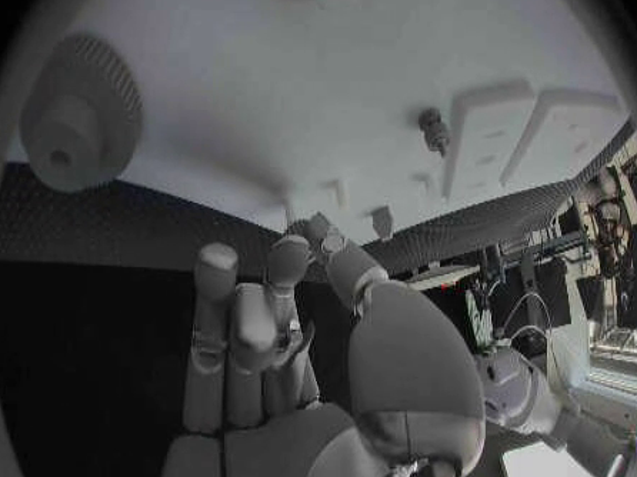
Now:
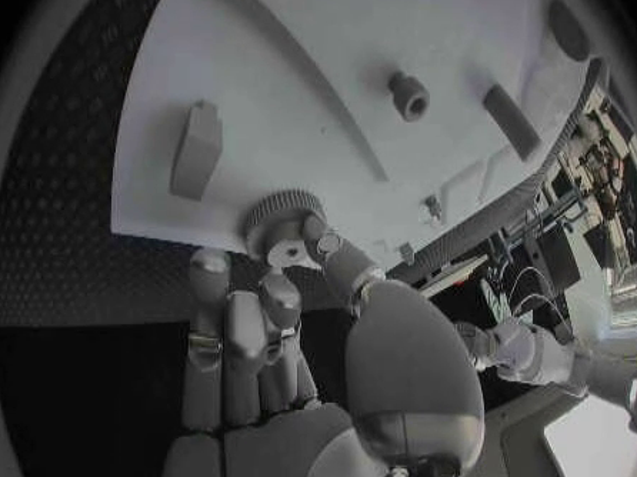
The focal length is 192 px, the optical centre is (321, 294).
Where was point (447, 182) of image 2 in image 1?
[466, 93]
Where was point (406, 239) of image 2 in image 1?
[386, 201]
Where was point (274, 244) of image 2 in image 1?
moved
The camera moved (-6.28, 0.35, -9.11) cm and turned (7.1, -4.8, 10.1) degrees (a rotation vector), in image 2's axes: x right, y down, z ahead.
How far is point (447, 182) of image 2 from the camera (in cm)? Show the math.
Same point in image 1: (466, 93)
Lens distortion: too large to triangulate
Estimated depth ≈ 15.6 cm
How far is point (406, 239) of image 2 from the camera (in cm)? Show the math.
Same point in image 1: (386, 201)
Lens distortion: too large to triangulate
Estimated depth ≈ 25.4 cm
